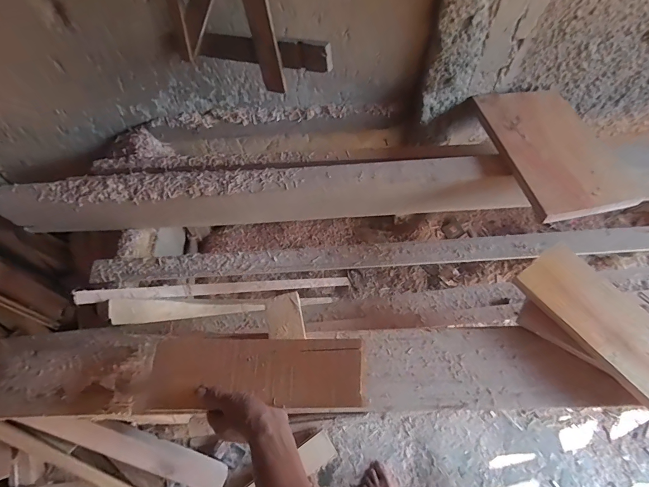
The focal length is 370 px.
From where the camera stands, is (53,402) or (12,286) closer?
(53,402)

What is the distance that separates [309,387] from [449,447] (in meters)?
0.855

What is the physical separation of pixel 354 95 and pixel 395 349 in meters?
0.606

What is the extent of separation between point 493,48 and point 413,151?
0.903 feet

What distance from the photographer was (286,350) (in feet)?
1.862

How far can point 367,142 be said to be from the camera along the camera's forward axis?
1.015 meters

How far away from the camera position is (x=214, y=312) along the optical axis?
37.06 inches

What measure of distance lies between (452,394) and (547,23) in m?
0.747

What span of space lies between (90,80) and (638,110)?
1.370m

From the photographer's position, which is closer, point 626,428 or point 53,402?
point 53,402

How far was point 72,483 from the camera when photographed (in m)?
1.090

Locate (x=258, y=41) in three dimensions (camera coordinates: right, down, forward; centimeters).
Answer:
(-12.2, -37.2, 67.5)

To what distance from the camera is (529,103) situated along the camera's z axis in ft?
2.785

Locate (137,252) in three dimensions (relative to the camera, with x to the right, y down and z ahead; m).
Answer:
(-0.460, 0.023, 0.900)

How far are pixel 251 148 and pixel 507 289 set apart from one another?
75.2cm

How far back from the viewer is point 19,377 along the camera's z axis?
25.68 inches

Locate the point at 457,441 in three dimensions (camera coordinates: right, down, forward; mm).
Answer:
(419, 625, 1155)

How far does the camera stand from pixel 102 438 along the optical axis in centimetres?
105.7

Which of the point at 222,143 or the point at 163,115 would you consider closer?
the point at 163,115

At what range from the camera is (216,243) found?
4.449 ft

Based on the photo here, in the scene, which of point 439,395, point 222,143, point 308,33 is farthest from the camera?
point 222,143

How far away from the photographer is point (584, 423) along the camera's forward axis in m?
1.173

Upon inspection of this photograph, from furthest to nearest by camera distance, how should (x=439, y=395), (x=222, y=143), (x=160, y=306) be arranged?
1. (x=222, y=143)
2. (x=160, y=306)
3. (x=439, y=395)
